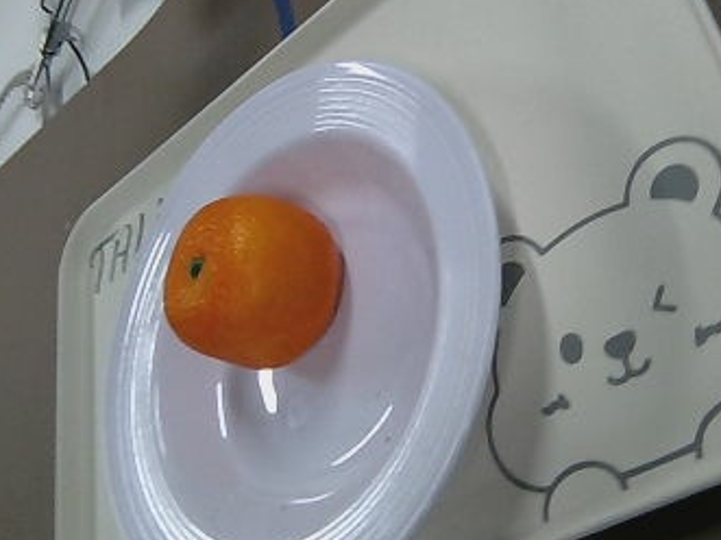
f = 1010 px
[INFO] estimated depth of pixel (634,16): 13.8 inches
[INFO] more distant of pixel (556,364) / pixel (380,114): pixel (380,114)
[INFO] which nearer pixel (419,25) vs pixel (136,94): pixel (419,25)
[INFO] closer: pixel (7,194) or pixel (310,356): pixel (310,356)
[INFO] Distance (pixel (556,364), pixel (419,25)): 6.8 inches
